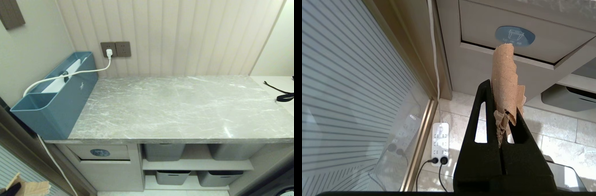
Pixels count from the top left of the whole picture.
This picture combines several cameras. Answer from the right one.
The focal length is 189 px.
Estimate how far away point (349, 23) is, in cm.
28.8
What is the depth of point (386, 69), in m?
0.44
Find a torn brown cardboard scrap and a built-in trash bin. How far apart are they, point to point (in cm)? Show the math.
Torn brown cardboard scrap: pixel (505, 83), depth ≈ 8.4 cm
Built-in trash bin: pixel (522, 43), depth ≈ 51.3 cm
Gap in the image plane ≈ 17.8 cm
Depth gap = 51.3 − 8.4 = 42.9 cm
Total distance = √(gap in the image plane² + depth gap²) = √(17.8² + 42.9²) = 46.4 cm
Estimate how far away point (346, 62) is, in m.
0.31
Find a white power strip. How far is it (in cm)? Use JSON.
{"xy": [440, 140], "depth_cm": 103.8}
